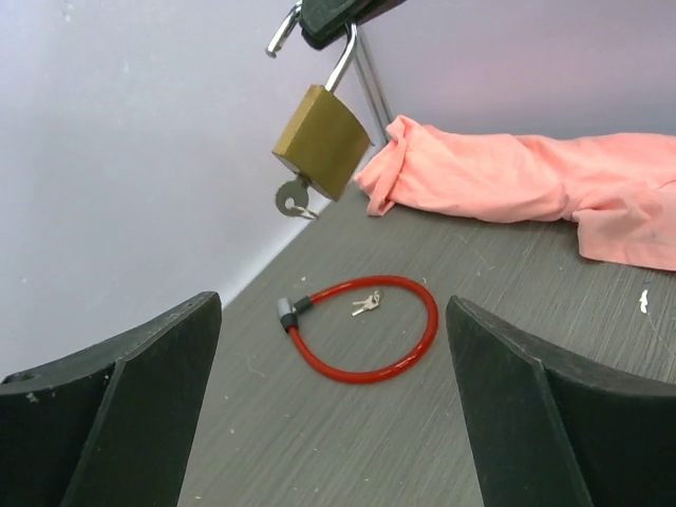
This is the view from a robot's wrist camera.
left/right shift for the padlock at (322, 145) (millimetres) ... left by 5
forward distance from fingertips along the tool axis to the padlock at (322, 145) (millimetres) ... 73
